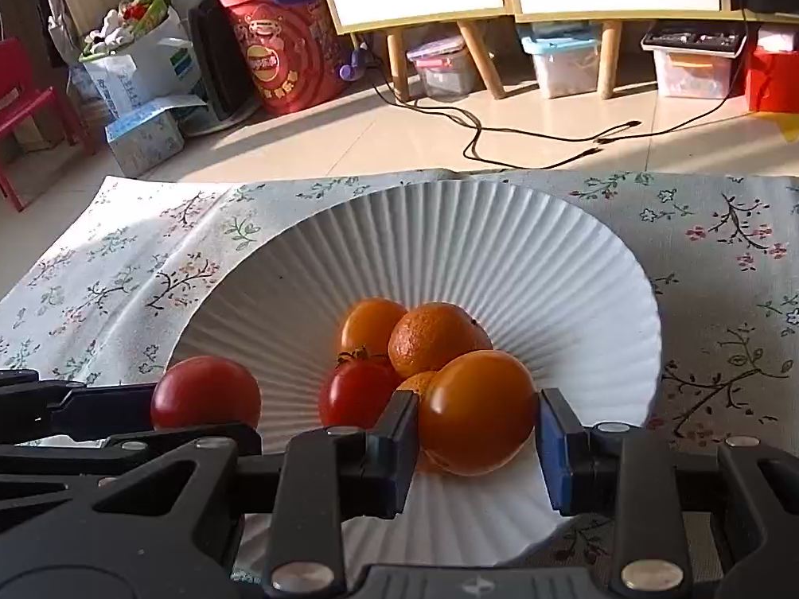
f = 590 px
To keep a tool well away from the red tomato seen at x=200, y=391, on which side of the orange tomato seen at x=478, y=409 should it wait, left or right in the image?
right
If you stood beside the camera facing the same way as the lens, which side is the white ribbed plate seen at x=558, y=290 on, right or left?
right
